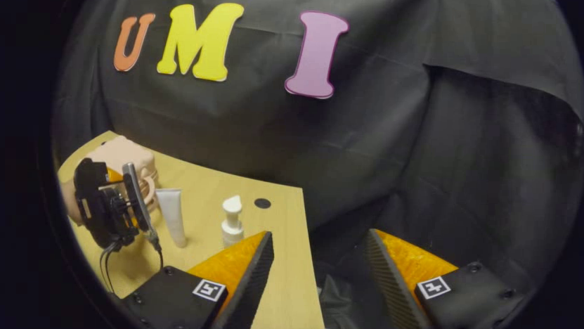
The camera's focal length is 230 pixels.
From the viewpoint of this photo, the point at (487, 143) is 50 cm away.
From the viewpoint of this photo, the tube at (172, 216) is 41 cm away.
From the viewpoint of this photo, the pump bottle at (232, 222) is 39 cm away.
From the viewpoint of this photo, the point at (249, 223) is 62 cm away.
